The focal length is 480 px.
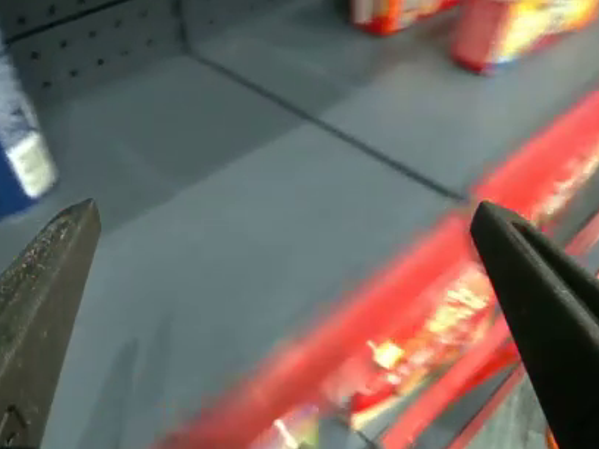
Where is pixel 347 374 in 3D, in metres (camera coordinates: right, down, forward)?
(0.024, 0.078, 0.256)

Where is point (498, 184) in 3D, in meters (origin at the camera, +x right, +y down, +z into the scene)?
(0.119, -0.024, 0.312)

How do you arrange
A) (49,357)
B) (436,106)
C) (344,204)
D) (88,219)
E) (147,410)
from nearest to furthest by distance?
(49,357)
(88,219)
(147,410)
(344,204)
(436,106)

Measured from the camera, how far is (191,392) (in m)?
0.208

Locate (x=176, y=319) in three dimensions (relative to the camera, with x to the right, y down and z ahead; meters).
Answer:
(-0.061, 0.047, 0.235)

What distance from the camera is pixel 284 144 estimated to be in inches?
13.31

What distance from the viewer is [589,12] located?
1.483 feet

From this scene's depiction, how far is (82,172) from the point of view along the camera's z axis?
1.034ft

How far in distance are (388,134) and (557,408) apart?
10.52 inches

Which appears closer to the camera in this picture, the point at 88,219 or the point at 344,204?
the point at 88,219

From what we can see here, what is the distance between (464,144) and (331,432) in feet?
1.352

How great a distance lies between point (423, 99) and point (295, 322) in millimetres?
219

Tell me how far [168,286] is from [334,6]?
1.197 feet

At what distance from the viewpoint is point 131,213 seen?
28.8cm

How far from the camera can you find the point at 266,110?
36.9 cm

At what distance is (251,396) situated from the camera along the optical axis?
21.3 centimetres

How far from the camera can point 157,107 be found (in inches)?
14.57

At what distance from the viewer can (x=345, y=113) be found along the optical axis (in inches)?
14.35

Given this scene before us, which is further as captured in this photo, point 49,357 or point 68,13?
point 68,13

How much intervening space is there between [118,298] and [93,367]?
40mm

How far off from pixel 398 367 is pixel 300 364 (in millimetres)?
371

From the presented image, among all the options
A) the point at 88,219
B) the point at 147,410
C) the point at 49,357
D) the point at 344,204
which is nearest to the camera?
the point at 49,357

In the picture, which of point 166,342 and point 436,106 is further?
point 436,106
